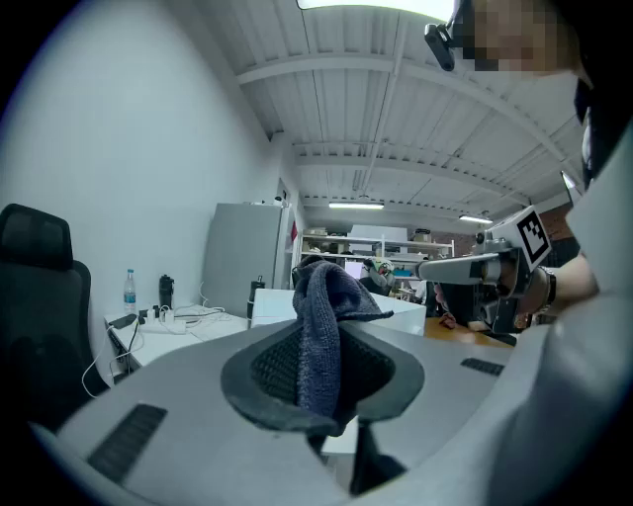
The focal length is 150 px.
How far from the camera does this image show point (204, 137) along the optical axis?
78.2 cm

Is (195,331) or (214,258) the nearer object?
(195,331)

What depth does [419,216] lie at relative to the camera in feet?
11.886

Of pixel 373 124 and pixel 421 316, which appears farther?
pixel 373 124

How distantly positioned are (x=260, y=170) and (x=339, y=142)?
1.224 m

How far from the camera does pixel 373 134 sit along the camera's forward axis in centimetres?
170.8

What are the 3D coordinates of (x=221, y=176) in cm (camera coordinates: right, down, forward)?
(-80.2, -59.7, 105.0)

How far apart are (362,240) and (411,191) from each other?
1616 mm

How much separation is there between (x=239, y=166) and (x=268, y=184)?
43.8 centimetres

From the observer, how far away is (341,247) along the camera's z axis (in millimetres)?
3751

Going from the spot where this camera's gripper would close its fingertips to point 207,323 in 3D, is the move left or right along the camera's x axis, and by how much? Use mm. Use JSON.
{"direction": "left", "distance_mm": 574}

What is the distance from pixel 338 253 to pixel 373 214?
142.0cm

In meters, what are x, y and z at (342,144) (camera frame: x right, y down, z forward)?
(0.380, -1.559, 1.979)

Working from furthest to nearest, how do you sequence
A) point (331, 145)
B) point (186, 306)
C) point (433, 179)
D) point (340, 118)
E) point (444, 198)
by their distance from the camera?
point (444, 198), point (433, 179), point (331, 145), point (340, 118), point (186, 306)

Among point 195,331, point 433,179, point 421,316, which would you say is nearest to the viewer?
point 421,316

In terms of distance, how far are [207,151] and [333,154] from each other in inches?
76.34

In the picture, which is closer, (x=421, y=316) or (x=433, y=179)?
(x=421, y=316)

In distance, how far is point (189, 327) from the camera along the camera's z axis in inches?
20.79

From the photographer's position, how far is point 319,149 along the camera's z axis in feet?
7.038

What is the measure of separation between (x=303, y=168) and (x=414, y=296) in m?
3.233

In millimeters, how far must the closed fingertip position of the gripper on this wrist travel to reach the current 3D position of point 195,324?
834

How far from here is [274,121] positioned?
1.599 meters

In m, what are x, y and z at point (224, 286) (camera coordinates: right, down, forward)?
(-0.622, 0.255, 0.887)

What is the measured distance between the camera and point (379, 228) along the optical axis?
396.5cm

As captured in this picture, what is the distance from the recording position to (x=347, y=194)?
11.475 ft

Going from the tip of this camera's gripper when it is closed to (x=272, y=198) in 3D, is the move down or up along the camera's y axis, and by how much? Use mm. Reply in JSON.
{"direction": "up", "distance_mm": 630}

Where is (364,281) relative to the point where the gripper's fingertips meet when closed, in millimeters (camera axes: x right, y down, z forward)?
(528, 327, 1533)
